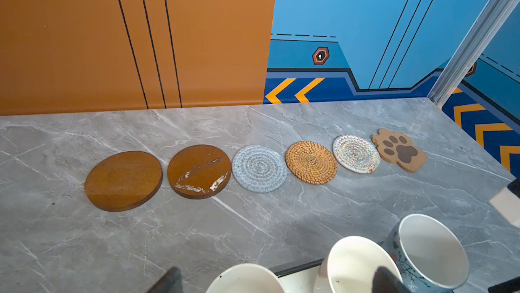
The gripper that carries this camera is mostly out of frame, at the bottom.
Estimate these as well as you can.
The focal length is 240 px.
How far off is the grey round near (x=259, y=168) from the hand's fingertips, in centimetres? Just the number.
35.7
Check whether the tan round near (x=310, y=162) sits less than 23 cm away from the jaw tips.
no
